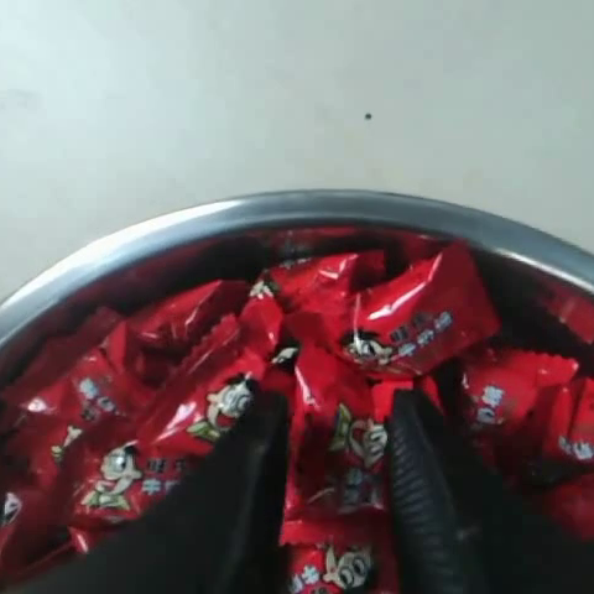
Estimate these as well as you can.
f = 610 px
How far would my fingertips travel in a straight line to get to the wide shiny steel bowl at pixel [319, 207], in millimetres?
about 48 mm
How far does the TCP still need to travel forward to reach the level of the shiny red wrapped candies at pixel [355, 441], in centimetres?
about 0.9 cm
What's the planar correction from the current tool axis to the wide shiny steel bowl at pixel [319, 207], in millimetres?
4 mm left, then 38 mm up
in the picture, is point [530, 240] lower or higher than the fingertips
higher
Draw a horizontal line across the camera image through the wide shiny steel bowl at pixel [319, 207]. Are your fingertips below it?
yes
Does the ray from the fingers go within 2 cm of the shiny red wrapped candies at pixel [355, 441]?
yes
